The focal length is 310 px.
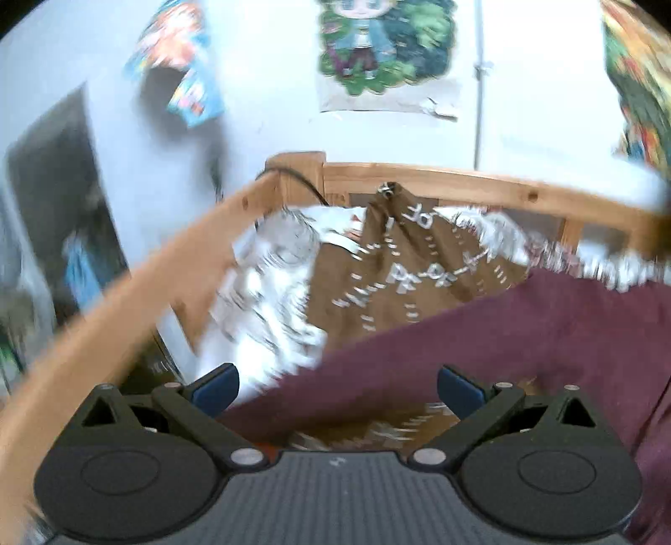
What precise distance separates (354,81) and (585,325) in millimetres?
568

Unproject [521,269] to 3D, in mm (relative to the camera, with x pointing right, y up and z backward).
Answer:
(292, 36, -438)

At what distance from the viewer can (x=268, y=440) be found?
20.3 cm

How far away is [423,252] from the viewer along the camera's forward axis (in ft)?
1.16

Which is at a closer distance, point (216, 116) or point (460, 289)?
point (460, 289)

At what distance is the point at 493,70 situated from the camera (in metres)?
0.41

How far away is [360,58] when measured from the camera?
449 millimetres

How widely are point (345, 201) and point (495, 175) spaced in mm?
279

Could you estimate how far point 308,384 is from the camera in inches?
9.25

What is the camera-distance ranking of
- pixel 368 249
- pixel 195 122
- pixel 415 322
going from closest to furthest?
pixel 415 322 → pixel 368 249 → pixel 195 122

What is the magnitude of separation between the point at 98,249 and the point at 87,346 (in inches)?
36.82

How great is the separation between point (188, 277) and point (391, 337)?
0.22 metres

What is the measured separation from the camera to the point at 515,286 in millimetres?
411

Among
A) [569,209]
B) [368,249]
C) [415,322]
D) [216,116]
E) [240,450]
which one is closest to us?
[240,450]

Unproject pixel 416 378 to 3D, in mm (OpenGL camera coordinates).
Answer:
(70, -79, -271)

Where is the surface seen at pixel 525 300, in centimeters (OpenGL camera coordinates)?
(26.7, -1.2, -39.1)

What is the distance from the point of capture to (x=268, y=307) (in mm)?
324

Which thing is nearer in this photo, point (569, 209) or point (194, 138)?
point (569, 209)

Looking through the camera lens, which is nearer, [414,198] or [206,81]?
[414,198]

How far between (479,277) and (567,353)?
0.552 ft

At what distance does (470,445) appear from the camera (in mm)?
62

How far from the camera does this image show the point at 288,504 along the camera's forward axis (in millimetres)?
45

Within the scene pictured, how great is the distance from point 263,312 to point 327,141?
40.1 centimetres
